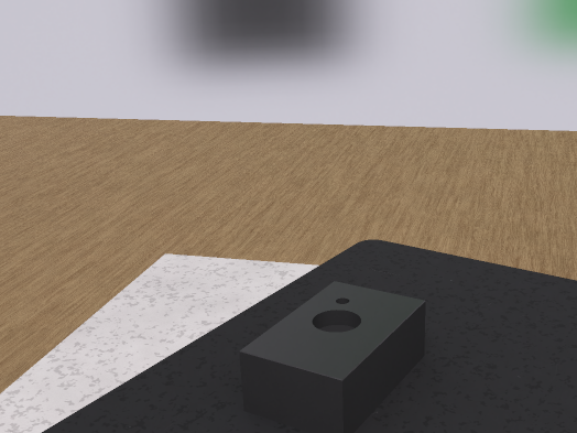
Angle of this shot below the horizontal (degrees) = 19°
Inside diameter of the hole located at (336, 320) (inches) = 1.2 in
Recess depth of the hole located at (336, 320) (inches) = 0.4 in
